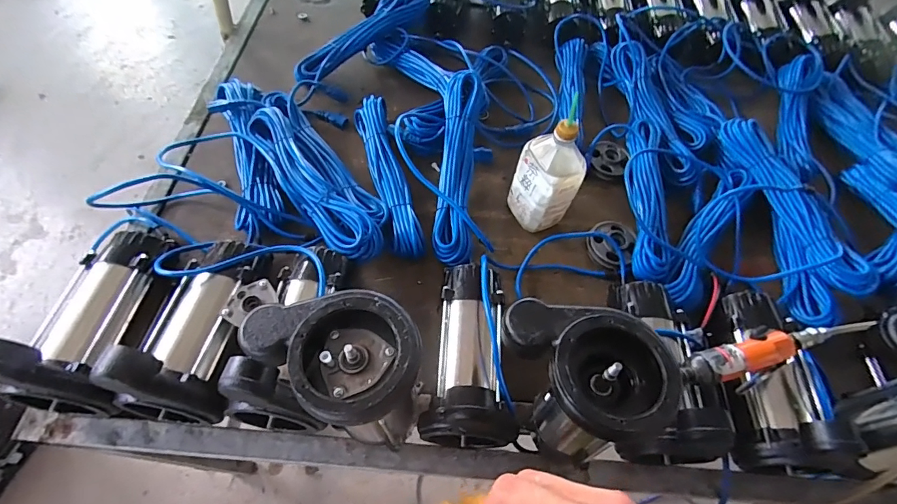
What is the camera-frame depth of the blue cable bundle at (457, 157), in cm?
74.3
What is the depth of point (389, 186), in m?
0.736
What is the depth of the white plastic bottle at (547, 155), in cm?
69.6
